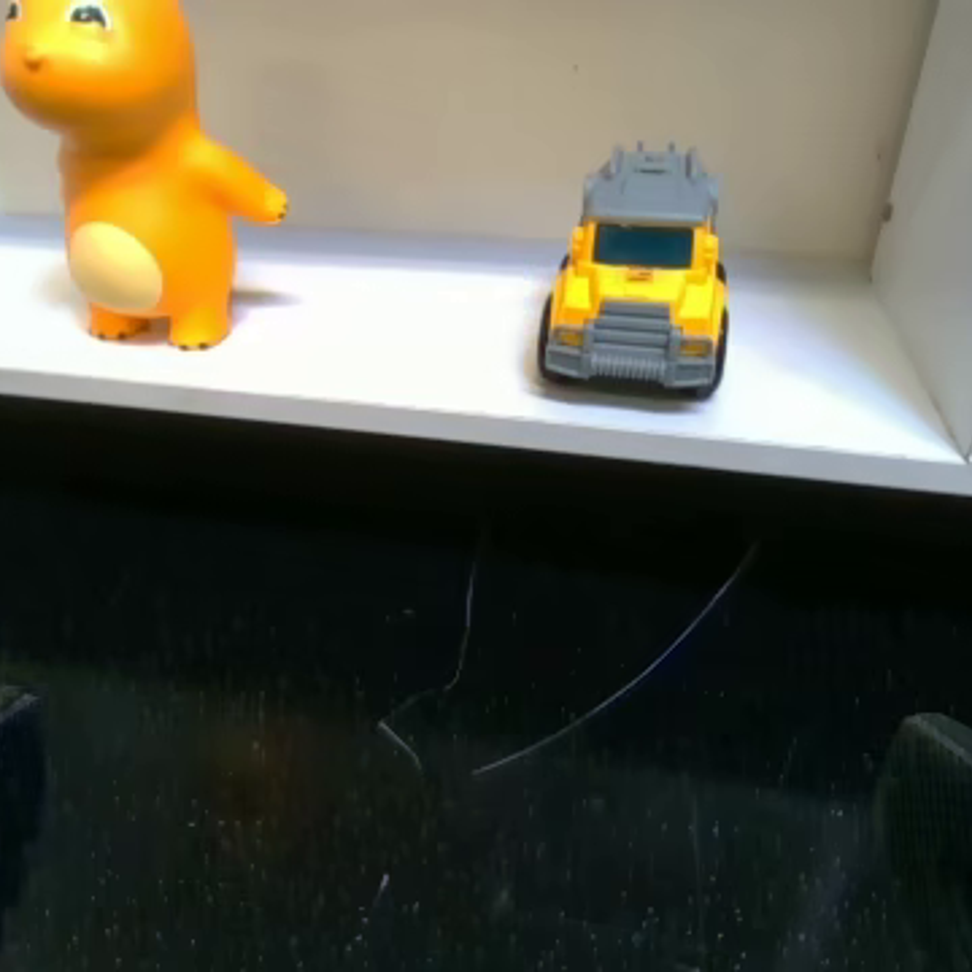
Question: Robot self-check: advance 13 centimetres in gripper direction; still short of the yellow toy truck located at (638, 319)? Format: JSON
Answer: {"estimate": true}

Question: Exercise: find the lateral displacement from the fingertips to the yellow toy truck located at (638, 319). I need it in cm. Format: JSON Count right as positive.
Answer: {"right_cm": 5.7}

